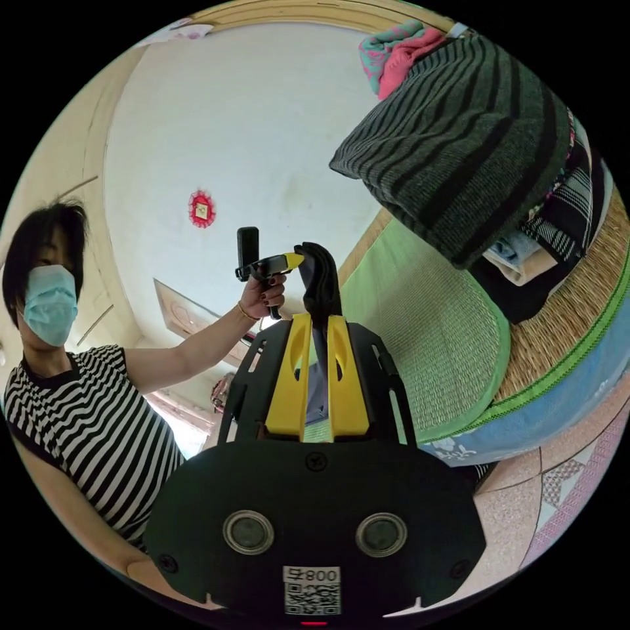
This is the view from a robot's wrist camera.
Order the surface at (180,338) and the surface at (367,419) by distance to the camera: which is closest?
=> surface at (367,419)
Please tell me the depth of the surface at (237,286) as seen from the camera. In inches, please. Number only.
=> 57
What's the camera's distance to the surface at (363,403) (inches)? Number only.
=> 3
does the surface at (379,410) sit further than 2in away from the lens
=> Yes
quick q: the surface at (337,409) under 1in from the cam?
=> No
